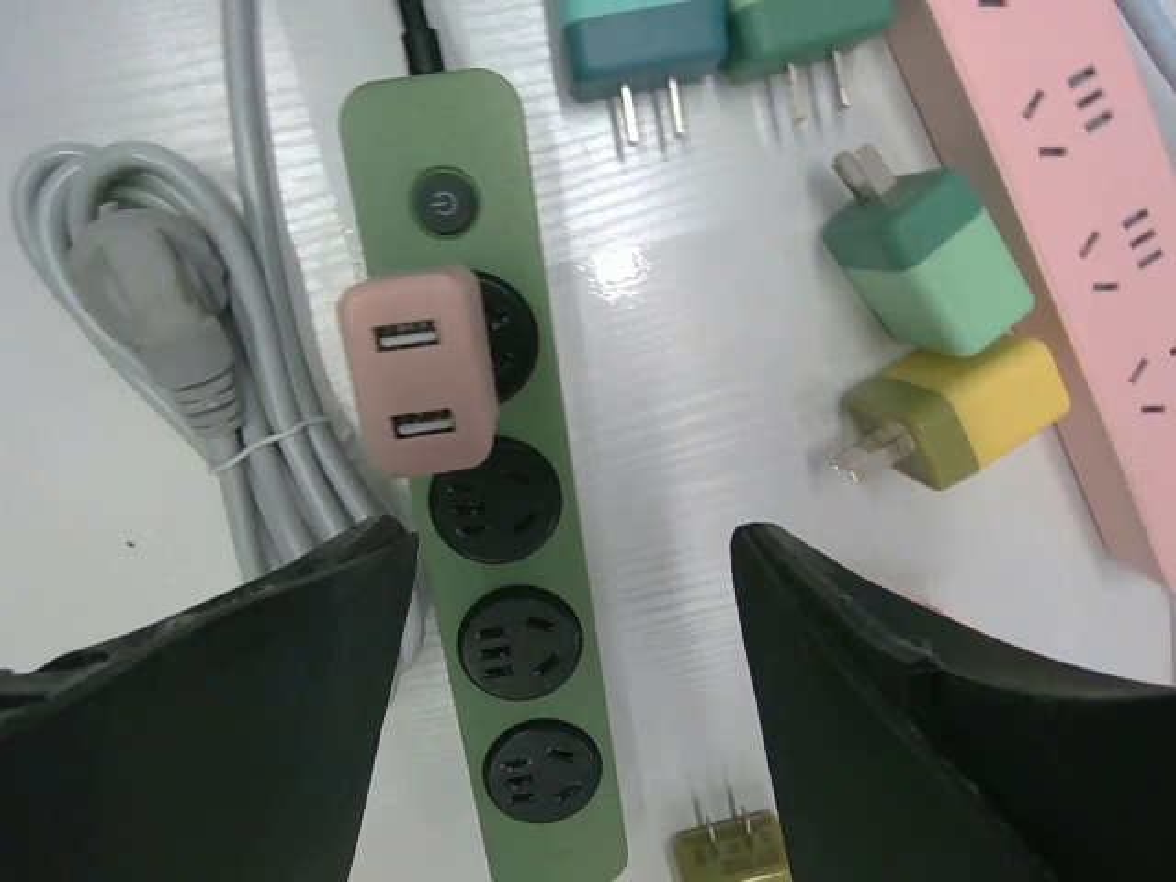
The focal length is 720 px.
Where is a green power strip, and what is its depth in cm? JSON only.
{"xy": [434, 146], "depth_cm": 17.7}
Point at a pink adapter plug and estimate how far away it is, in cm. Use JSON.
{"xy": [414, 329], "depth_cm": 14.4}
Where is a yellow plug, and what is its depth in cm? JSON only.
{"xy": [938, 418], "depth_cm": 19.3}
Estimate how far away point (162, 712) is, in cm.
6.2
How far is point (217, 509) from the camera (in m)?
0.224
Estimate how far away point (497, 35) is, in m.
0.199
